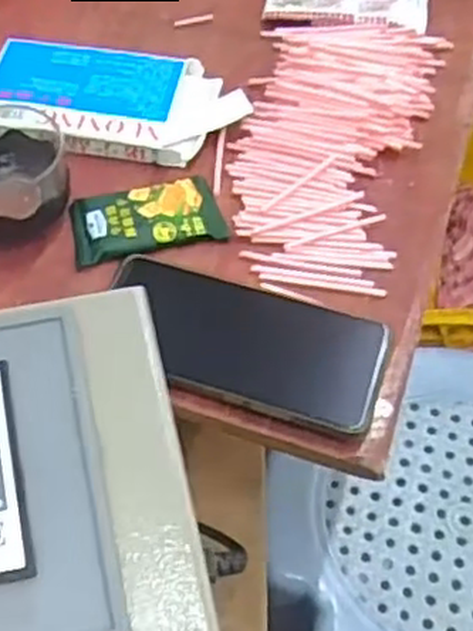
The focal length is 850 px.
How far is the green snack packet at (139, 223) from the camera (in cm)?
53.6
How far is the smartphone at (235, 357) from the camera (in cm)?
49.0
